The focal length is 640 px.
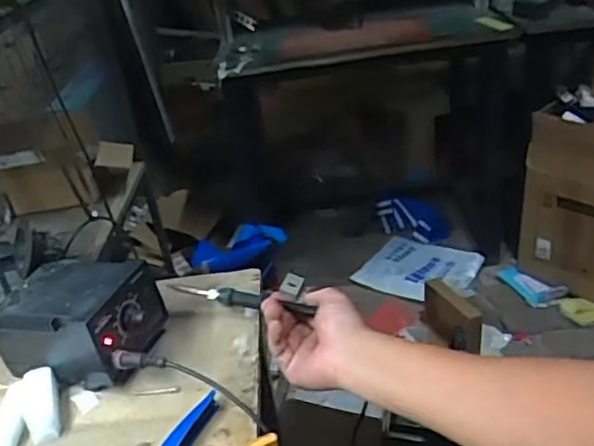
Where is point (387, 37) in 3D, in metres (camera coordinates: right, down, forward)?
(0.225, -0.466, 1.650)

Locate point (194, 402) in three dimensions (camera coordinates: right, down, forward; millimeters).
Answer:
(-100, 174, 610)

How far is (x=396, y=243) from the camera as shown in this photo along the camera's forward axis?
211.3 centimetres

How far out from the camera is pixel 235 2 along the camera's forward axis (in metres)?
2.271

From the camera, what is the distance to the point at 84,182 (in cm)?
118.4

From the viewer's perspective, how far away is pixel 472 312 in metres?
1.598

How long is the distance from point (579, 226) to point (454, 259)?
375 millimetres

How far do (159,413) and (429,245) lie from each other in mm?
1548

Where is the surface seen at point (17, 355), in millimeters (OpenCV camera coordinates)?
(-289, 137, 642)

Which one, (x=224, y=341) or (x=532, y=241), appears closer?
(x=224, y=341)

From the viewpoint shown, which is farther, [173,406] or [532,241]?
[532,241]

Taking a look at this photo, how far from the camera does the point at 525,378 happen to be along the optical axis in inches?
19.66

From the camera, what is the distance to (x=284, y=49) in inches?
66.83

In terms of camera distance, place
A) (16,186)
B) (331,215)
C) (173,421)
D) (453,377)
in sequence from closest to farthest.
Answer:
(453,377) → (173,421) → (16,186) → (331,215)

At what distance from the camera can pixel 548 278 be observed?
181.8 centimetres

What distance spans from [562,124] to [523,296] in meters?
0.492

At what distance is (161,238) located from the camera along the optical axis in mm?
1808

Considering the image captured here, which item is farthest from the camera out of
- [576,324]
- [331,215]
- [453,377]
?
[331,215]

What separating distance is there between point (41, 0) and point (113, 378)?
83.7 cm

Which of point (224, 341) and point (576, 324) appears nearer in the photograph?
point (224, 341)

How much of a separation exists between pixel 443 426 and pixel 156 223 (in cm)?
142.1

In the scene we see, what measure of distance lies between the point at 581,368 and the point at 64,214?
1.113 m

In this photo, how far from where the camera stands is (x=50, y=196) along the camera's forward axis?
1.320 m
